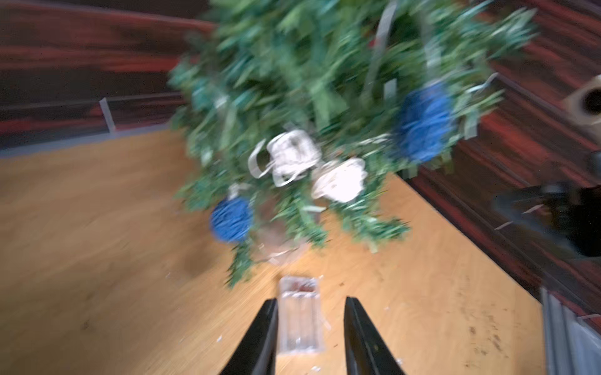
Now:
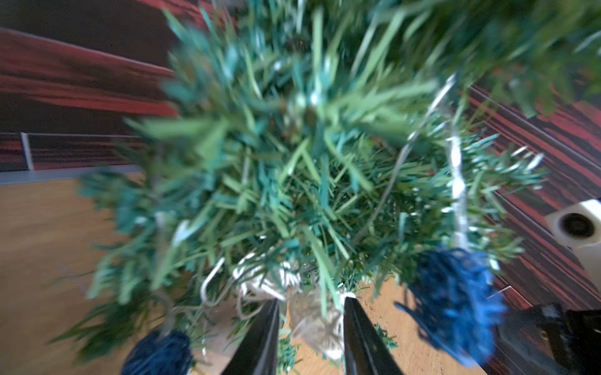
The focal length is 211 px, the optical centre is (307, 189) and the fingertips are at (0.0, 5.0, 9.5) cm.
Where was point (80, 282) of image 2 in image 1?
[169, 204]
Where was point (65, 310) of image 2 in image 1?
[163, 222]
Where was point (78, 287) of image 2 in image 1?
[168, 208]
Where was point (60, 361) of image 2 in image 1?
[169, 249]
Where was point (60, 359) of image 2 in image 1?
[168, 248]
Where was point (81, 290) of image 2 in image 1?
[171, 210]
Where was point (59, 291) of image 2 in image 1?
[158, 210]
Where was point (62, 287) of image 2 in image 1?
[158, 207]
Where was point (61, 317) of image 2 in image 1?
[162, 225]
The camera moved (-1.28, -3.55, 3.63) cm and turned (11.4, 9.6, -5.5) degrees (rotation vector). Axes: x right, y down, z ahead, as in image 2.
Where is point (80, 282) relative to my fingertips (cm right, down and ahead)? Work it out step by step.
In image 1: (169, 204)
Lens distortion: small, but non-square pixels can throw off triangulation
Estimated depth ≈ 21.3 cm
Right of the camera ≈ -23.1 cm
Down from the camera ≈ 8.8 cm
From the fingertips = (right, down, depth) - fingertips = (-23.1, 8.8, 21.3) - (0.0, 5.0, 9.5) = (-23.1, 3.8, 11.8) cm
Between the fingers? no
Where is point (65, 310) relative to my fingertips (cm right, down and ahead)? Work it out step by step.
In image 1: (163, 222)
Lens distortion: small
With the camera's turn undone = (163, 222) rotated by (-11.4, -9.6, 5.5) degrees = (89, 257)
Shift in y = 257 - 310 = -53 px
Pixels from centre = 257 - 189 = 68 px
Depth = (focal length * move down - pixels from centre * move ahead) / shift = (211 * (-3.55) - 68 * 3.63) / (-53) = (-749.05 - 246.84) / (-53) = -995.89 / (-53) = 18.8 cm
Right of the camera ≈ -21.7 cm
Down from the camera ≈ 10.1 cm
From the fingertips = (right, down, depth) - fingertips = (-21.7, 10.1, 18.8) - (0.0, 5.0, 9.5) = (-21.7, 5.1, 9.3) cm
Between the fingers? no
